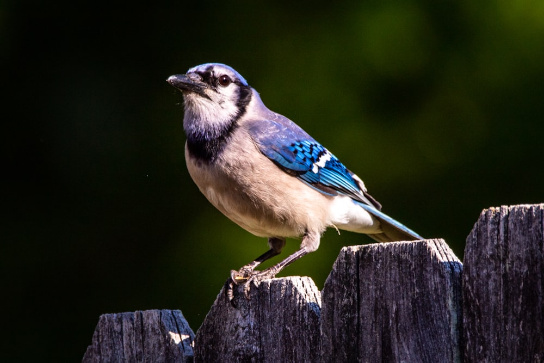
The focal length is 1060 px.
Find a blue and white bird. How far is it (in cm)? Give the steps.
Pixel: (269, 170)
Opposite edges: (167, 80), (415, 239)
Size in the image = sqrt((415 - 167)**2 + (239 - 80)**2) = 295 px
True size ~ 24.0 cm
Distance = focal length * true size / size in the image = 1060 * 24.0 / 295 = 86.2 cm
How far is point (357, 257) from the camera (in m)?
0.575
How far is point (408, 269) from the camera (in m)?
0.558
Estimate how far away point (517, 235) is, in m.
0.526
